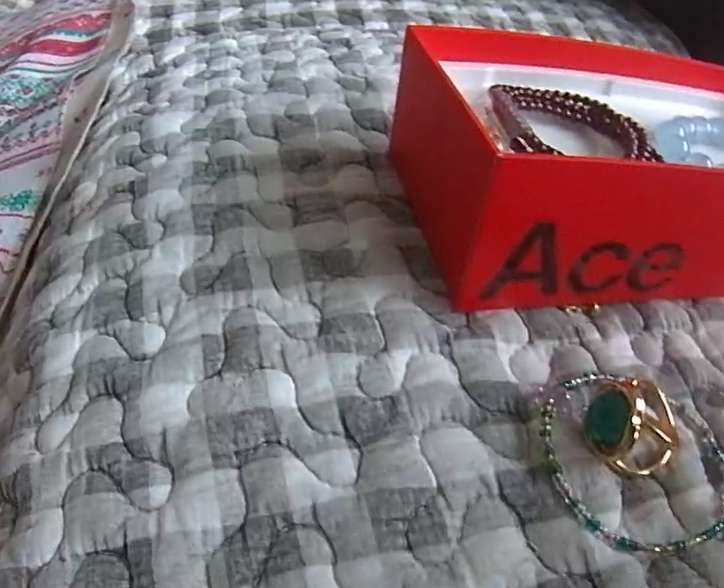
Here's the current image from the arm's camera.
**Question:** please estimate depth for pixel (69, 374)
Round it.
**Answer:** 18 cm

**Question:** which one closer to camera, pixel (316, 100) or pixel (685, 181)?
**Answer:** Pixel (685, 181)

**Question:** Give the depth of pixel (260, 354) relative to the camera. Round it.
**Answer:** 18 cm

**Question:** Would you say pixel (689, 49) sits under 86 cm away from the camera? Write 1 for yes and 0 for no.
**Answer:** 1

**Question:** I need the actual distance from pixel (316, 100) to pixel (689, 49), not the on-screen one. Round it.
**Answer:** 37 cm

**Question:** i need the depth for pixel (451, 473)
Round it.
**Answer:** 16 cm

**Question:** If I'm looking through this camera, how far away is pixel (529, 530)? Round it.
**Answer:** 14 cm

